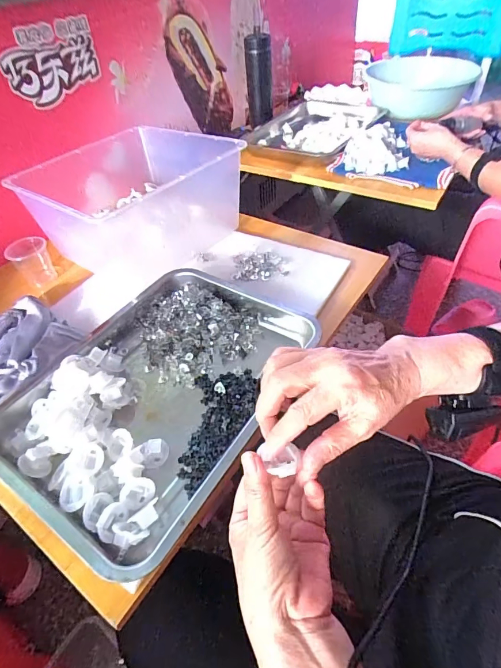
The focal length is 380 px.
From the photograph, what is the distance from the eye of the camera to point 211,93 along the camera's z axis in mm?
948

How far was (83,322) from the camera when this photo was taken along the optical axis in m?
0.581

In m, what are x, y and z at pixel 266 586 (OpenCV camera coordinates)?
(0.011, 0.175, 0.263)

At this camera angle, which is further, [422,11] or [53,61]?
[422,11]

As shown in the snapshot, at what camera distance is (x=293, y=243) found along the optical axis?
2.312 feet

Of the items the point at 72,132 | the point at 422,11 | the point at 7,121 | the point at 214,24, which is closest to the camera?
the point at 7,121

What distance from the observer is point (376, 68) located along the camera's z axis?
1.045 m

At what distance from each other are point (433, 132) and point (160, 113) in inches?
24.38

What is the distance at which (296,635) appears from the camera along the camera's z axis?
250 millimetres

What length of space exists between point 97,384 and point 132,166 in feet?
1.835

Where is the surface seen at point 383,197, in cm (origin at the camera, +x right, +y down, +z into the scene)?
(29.2, -30.1, 83.4)

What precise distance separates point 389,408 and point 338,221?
887mm

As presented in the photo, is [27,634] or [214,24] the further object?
[214,24]

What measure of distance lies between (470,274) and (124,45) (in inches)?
35.23

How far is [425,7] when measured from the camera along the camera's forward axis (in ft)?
3.689

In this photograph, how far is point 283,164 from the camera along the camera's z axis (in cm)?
94.2

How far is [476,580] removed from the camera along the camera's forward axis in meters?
0.267

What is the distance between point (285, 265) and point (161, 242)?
0.781ft

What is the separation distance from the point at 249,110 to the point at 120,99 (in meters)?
0.388

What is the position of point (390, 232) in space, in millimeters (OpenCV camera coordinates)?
(417, -302, 1132)

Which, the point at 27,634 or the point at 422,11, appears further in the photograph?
the point at 422,11

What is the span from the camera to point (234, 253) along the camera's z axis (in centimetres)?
68.2

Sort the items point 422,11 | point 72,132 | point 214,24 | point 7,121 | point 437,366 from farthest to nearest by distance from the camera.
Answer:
1. point 422,11
2. point 214,24
3. point 72,132
4. point 7,121
5. point 437,366
